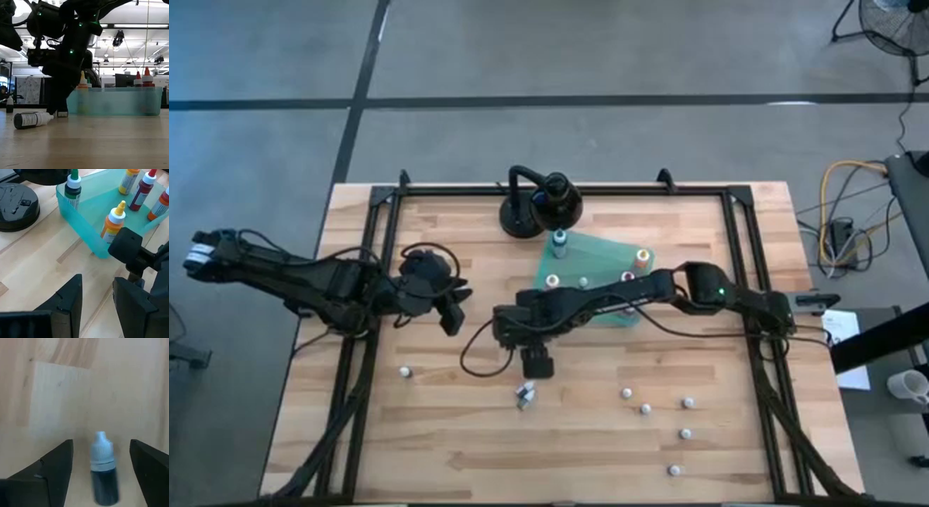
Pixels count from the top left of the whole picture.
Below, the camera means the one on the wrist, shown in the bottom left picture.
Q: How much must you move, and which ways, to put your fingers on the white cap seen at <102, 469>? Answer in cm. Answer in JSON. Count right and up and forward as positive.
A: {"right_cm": -0.3, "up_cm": -0.7, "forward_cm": -1.4}
